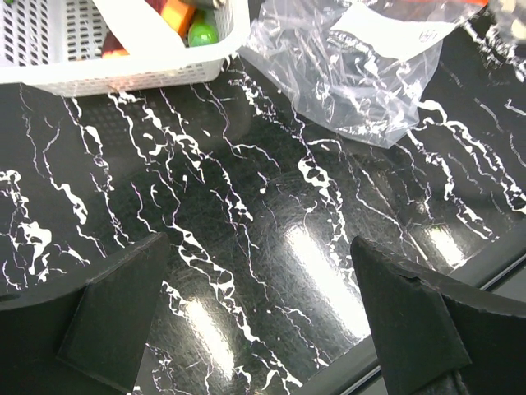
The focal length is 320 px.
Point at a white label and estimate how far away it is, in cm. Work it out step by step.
Pixel: (395, 39)
Endpoints: (337, 22), (434, 43)
Apparent span = sqrt((434 - 337)**2 + (43 - 22)**2) = 99 px
True span ~ 12.1 cm
Depth = focal length * true span / apparent span = 320 * 12.1 / 99 = 39.1 cm
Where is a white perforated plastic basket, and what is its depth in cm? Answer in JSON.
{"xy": [52, 39], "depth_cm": 38.2}
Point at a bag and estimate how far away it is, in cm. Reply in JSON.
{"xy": [353, 63], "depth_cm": 40.1}
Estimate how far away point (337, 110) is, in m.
0.389
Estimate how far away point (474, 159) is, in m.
0.383
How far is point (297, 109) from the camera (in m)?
0.387
